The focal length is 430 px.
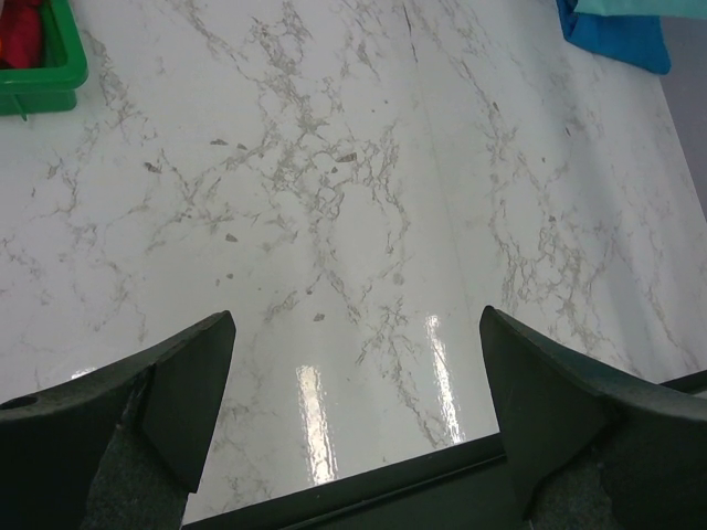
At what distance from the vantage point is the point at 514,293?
49.2cm

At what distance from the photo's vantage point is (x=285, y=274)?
389mm

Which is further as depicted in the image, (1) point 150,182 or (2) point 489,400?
(2) point 489,400

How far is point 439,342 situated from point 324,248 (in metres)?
0.150

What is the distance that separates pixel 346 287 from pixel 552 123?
401 millimetres

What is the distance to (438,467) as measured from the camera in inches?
15.94

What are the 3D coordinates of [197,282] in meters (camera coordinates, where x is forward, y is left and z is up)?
(0.356, 0.134, -0.013)

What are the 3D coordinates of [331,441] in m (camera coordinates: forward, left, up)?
(0.370, 0.023, -0.150)

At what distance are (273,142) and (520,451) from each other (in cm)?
36.7

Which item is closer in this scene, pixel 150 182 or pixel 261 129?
pixel 150 182

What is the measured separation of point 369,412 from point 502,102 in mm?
426

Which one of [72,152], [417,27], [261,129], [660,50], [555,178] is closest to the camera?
[72,152]

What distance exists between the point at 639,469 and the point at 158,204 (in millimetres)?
370

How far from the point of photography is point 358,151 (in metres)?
0.452

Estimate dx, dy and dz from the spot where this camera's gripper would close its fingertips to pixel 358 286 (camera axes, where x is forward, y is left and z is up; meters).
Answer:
(0.266, -0.001, 0.000)

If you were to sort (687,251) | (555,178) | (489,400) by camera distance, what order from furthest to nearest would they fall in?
(687,251) > (555,178) > (489,400)

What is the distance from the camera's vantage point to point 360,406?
388 millimetres

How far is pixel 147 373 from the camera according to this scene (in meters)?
0.090

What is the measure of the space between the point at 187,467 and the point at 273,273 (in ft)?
0.922

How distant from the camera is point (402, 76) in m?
0.502

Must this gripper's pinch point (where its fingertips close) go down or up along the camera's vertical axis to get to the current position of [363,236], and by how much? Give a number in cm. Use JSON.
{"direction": "up", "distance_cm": 4.8}

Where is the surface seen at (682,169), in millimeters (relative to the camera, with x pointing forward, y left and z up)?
(707, -534, 161)

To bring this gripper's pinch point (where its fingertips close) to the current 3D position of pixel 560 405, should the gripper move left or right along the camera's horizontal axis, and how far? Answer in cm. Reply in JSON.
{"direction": "right", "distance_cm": 4.4}

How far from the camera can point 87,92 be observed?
1.170 feet

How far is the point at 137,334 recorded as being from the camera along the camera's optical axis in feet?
1.081

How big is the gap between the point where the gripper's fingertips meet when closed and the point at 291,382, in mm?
240

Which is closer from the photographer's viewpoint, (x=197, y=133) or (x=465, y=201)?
(x=197, y=133)
